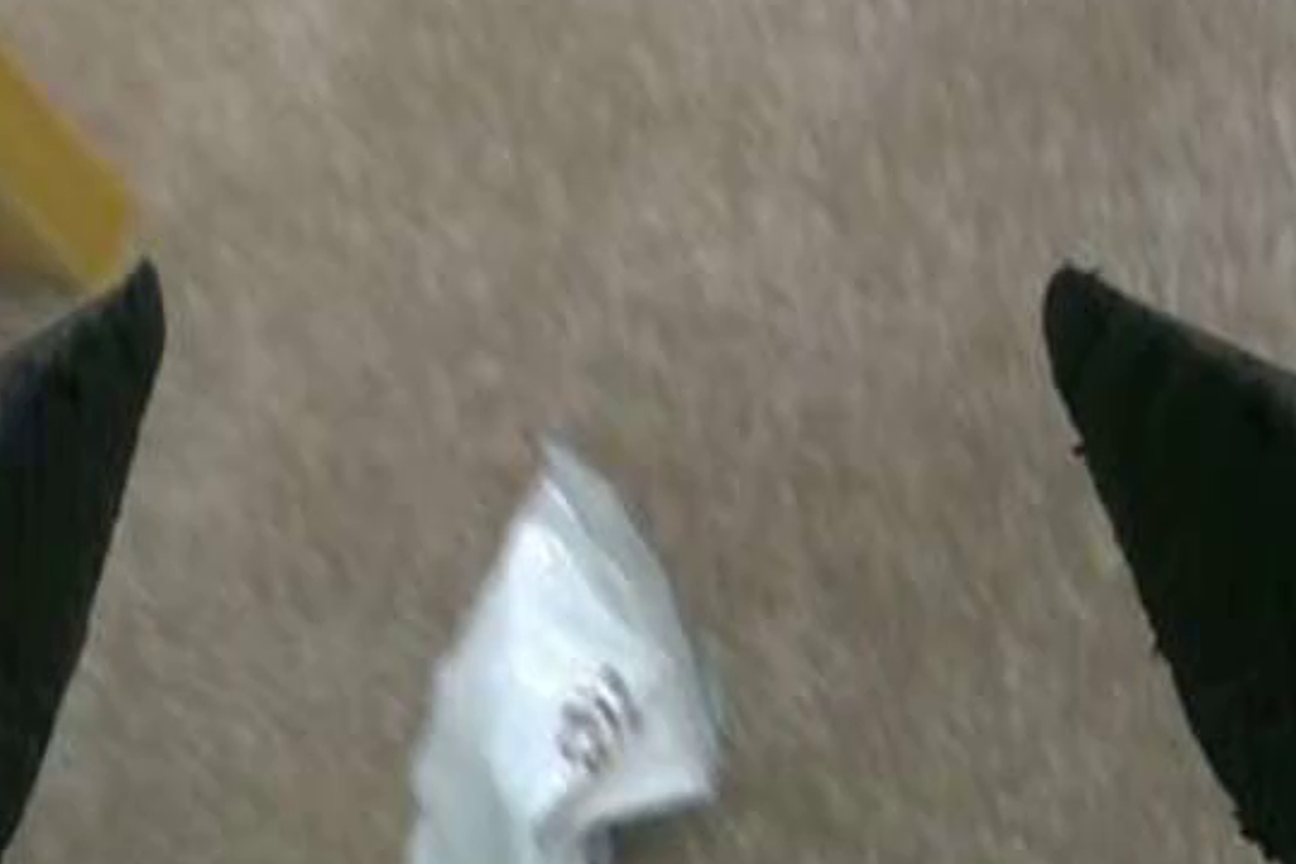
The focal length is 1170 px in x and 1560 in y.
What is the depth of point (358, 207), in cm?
33.8
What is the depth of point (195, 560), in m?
0.31
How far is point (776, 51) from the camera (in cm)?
29.9
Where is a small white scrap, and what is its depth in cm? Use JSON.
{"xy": [555, 738], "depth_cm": 23.7}
